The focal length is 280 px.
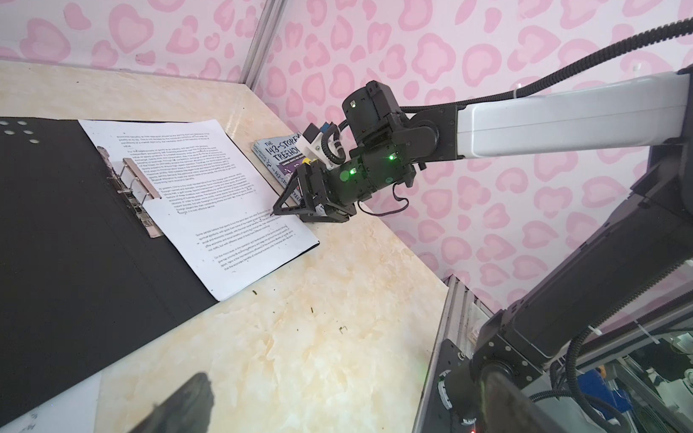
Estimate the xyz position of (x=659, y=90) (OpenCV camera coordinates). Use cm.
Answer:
(24.8, -9.3, 23.0)

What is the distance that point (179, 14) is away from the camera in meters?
0.556

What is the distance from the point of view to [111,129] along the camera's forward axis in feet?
1.317

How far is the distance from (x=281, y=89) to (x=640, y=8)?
0.712 metres

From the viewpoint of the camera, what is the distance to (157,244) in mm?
328

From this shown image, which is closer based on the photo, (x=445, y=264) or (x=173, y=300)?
(x=173, y=300)

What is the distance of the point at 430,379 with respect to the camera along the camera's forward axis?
42.5 cm

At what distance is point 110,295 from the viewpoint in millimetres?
269

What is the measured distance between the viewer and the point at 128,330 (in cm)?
25.8

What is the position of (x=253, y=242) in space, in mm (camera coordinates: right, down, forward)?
(-135, 35, 411)

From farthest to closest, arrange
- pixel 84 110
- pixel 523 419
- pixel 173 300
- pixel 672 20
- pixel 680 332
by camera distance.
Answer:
pixel 680 332 → pixel 672 20 → pixel 84 110 → pixel 173 300 → pixel 523 419

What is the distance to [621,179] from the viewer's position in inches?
20.73

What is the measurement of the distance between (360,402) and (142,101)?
0.553 metres

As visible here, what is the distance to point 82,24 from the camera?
17.83 inches

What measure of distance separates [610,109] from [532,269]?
1.532 ft

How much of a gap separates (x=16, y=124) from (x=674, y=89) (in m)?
0.642

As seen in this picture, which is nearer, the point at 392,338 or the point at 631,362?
the point at 392,338

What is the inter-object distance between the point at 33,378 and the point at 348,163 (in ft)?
1.187

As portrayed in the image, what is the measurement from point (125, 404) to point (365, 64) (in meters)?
0.683

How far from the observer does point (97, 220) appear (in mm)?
307

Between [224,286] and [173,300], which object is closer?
[173,300]

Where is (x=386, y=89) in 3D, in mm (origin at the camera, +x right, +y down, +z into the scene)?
(54, -160, 391)

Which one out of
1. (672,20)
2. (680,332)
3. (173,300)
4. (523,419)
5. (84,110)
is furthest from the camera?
(680,332)
